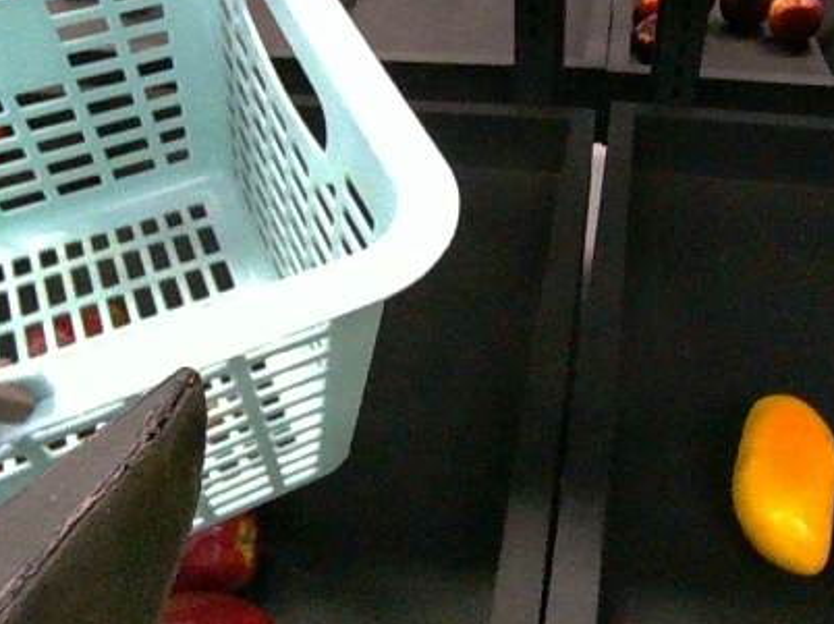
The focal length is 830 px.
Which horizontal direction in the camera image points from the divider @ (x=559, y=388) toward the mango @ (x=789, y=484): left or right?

Right

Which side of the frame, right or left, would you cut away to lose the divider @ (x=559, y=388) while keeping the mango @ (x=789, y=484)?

Left

